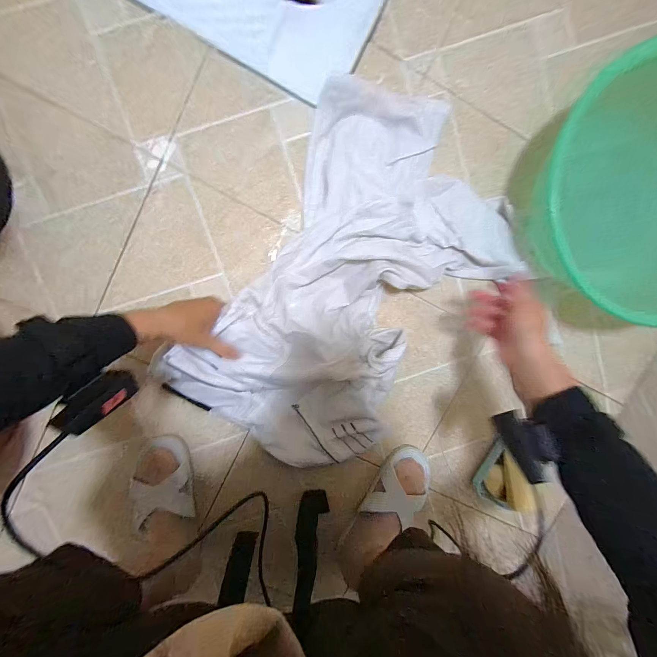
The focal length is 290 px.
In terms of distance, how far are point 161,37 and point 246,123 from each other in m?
0.16

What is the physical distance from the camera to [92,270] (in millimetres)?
443

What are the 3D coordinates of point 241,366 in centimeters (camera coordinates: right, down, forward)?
(-13.0, 5.7, 42.9)

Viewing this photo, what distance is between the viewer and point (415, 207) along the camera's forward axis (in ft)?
1.47

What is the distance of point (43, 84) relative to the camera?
1.334 ft

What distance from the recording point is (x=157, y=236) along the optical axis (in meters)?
0.45

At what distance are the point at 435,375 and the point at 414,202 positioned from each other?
0.951ft

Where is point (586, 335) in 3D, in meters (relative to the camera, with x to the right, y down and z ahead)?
(0.448, 0.013, 0.500)

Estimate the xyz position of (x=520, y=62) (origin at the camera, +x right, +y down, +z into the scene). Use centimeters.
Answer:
(29.3, -40.5, 43.8)

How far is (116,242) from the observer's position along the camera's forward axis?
1.456 feet

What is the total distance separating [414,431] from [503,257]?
1.068 feet

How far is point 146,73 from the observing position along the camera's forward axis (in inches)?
16.38

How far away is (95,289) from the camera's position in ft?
1.46

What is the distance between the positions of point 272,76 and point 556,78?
1.442 feet

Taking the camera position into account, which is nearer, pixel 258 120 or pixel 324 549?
pixel 258 120

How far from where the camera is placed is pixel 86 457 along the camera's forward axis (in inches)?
19.12

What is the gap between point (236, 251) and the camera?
0.46 meters

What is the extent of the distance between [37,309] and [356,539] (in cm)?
63.4

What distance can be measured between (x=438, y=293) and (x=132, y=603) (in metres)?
0.56

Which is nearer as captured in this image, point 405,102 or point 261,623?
point 261,623
